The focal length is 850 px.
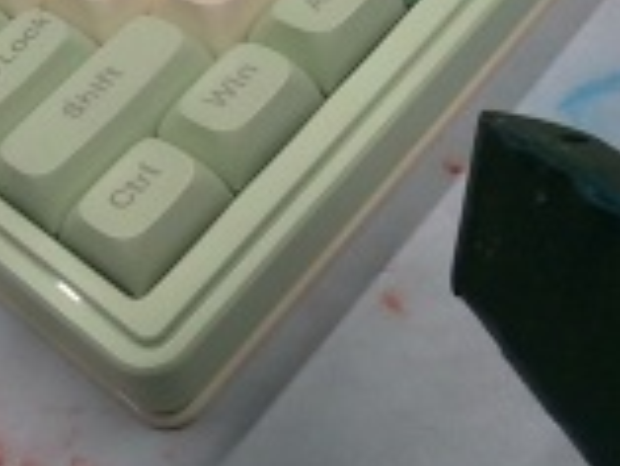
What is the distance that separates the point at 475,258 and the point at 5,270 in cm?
7.1

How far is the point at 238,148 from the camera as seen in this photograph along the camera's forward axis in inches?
5.25

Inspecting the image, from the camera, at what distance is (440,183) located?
15.9 centimetres

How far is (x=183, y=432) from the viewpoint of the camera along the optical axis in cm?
13.7

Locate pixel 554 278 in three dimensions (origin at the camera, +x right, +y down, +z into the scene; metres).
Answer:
(0.025, 0.005, 0.098)

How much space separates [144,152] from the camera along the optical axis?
131 mm

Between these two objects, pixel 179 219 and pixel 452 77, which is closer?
pixel 179 219

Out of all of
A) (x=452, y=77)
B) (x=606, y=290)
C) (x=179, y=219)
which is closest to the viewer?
(x=606, y=290)

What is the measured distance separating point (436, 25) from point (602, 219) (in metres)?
0.069

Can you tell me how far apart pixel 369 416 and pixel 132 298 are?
4.2 cm

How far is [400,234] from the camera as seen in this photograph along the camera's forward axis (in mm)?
154

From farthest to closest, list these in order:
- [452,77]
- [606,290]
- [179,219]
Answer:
[452,77] → [179,219] → [606,290]

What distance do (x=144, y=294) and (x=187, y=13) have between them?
0.168 ft

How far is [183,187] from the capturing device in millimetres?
127

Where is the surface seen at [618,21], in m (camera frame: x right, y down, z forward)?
(0.057, -0.040, 0.175)

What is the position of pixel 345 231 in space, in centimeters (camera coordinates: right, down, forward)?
(0.5, 0.0, 15.0)

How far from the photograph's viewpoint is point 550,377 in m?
0.099

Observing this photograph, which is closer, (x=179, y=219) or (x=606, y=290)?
(x=606, y=290)

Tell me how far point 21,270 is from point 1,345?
0.024 metres

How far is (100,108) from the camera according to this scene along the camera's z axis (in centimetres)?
13.5

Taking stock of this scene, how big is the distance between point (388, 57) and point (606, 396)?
0.074m

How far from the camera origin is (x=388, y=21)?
151 millimetres

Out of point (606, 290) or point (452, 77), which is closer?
point (606, 290)
